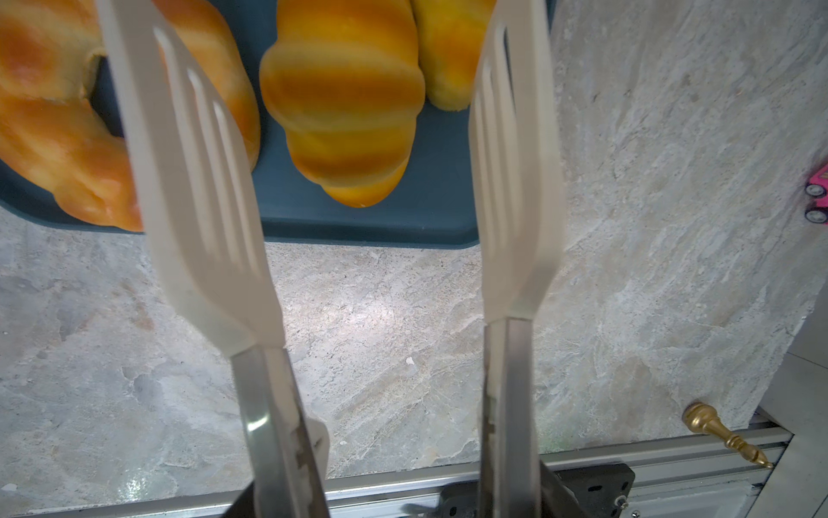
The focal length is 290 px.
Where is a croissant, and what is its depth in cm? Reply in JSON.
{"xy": [340, 76], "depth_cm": 10.6}
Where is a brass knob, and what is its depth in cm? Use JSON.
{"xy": [700, 418], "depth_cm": 27.8}
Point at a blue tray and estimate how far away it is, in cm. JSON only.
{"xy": [424, 216], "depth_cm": 18.0}
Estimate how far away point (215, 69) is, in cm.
12.3
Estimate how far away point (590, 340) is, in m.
0.240
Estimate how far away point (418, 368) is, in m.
0.220
